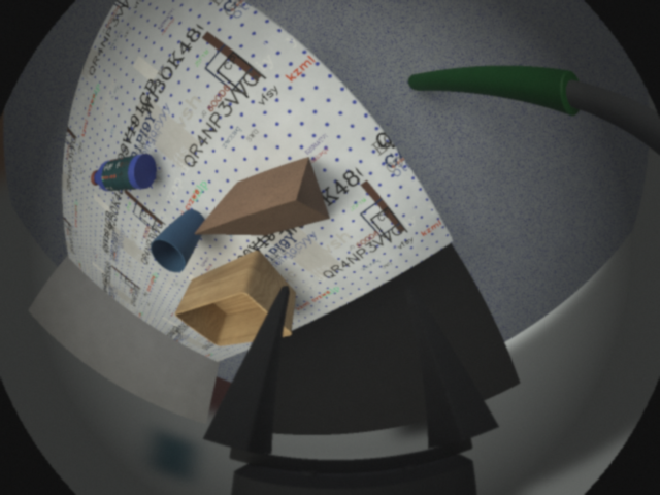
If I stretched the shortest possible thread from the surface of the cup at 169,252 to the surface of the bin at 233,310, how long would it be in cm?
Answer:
7.4 cm
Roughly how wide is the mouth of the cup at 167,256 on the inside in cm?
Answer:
6.4 cm
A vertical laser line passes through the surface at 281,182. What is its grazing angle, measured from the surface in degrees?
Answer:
0 deg
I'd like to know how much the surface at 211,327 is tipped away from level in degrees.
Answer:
90 deg
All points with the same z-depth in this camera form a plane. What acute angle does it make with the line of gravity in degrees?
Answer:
51 deg
